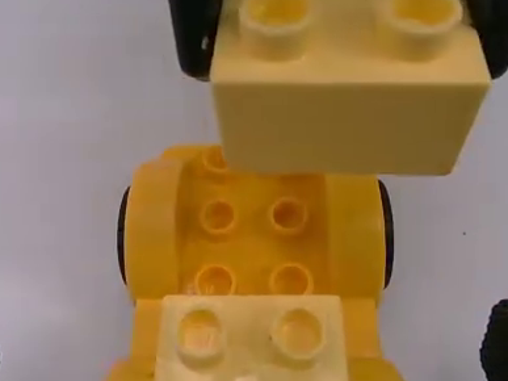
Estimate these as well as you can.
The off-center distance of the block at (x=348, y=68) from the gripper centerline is 1.2 cm right.
